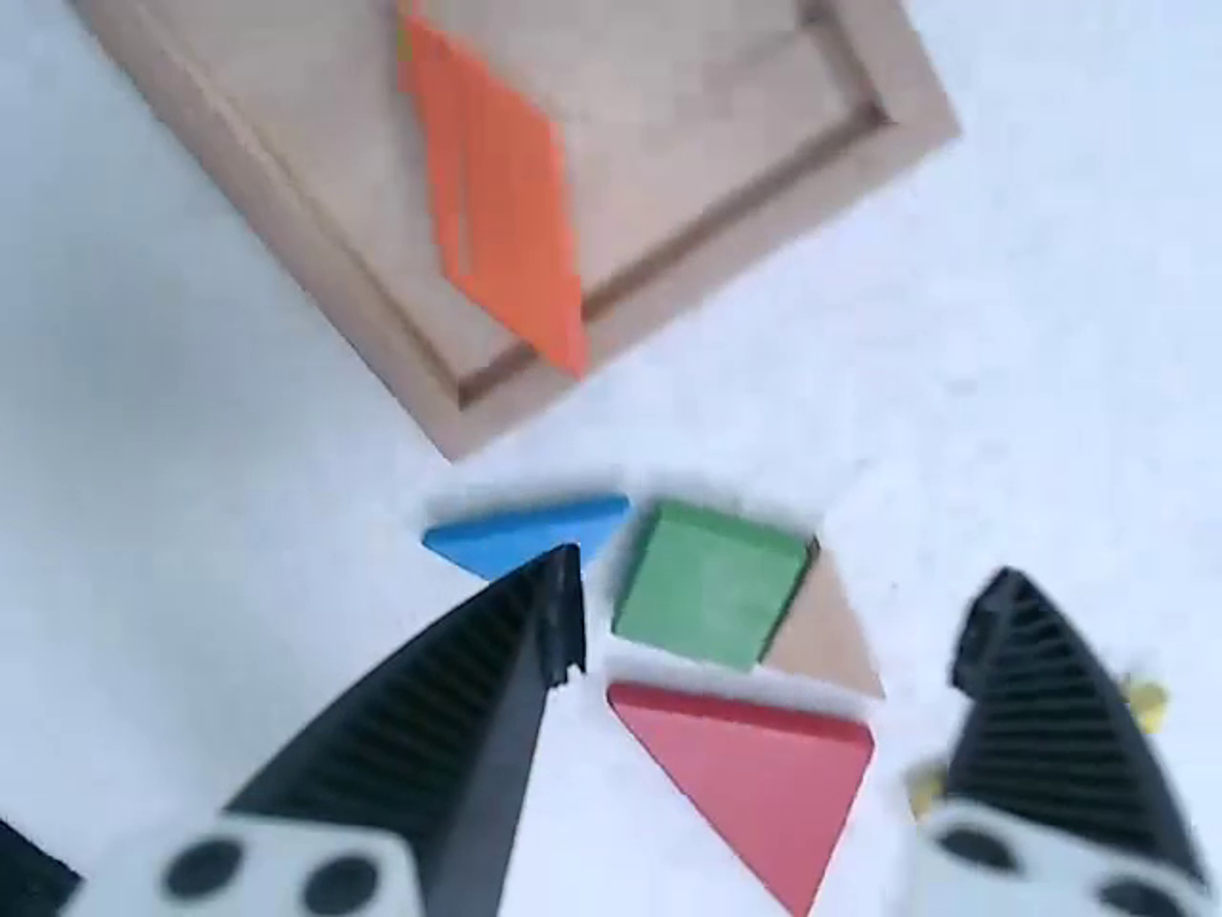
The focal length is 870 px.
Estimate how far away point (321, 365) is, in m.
0.188
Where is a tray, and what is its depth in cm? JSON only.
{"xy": [898, 96], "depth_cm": 16.3}
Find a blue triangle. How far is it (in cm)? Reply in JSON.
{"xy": [522, 533], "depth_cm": 19.5}
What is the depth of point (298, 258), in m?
0.176
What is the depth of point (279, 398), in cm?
19.1
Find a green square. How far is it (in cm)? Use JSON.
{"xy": [711, 585], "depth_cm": 19.8}
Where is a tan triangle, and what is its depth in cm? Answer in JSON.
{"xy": [827, 640], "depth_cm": 21.3}
